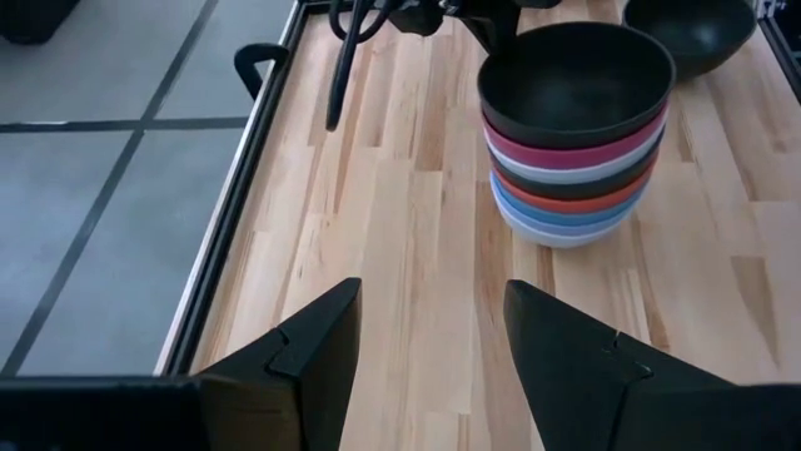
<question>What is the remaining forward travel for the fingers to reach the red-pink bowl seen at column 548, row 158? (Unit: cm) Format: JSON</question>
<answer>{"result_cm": 22.2}</answer>
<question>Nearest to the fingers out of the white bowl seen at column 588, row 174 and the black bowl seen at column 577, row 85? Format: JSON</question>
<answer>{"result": "white bowl"}</answer>
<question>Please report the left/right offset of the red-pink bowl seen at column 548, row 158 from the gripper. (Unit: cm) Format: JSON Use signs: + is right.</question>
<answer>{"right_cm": 10.4}</answer>
